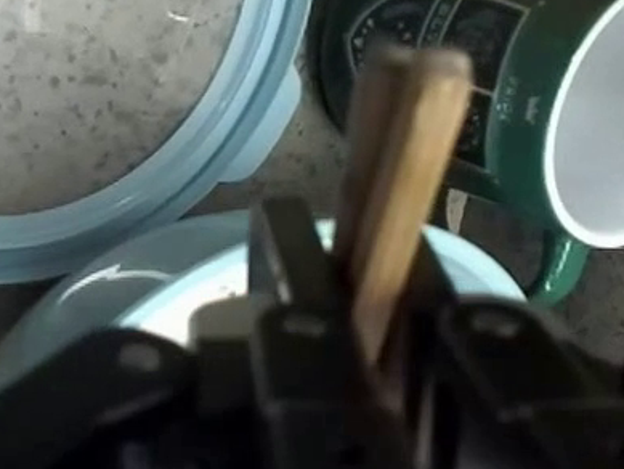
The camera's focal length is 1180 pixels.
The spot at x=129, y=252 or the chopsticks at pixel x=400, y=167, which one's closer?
The chopsticks at pixel x=400, y=167.
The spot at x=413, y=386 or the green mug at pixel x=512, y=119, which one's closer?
The spot at x=413, y=386.
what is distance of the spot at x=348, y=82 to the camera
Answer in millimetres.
About 395 mm.
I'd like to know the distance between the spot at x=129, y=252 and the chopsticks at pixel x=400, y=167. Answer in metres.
About 0.205 m.
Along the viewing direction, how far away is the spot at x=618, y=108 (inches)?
About 15.8 in.
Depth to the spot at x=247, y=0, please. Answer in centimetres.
About 38.3 cm.
